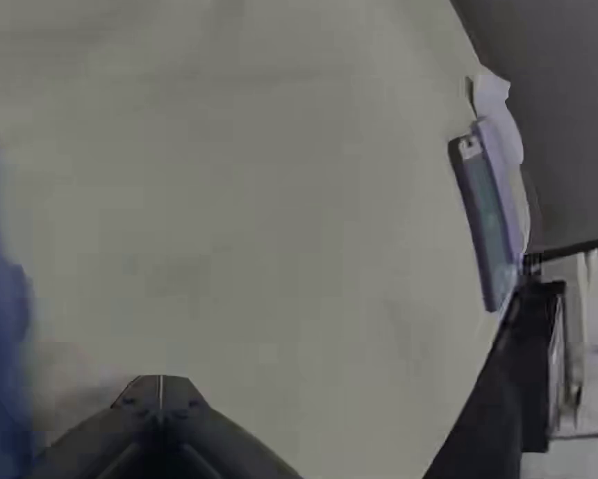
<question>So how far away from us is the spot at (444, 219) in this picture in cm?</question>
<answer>29 cm</answer>
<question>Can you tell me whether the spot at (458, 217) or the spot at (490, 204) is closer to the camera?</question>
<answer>the spot at (458, 217)</answer>
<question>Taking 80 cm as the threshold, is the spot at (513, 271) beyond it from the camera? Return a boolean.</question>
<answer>false</answer>
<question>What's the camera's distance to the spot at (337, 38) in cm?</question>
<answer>22 cm</answer>
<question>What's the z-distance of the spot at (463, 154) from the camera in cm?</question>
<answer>33 cm</answer>
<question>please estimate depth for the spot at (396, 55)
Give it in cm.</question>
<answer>29 cm</answer>
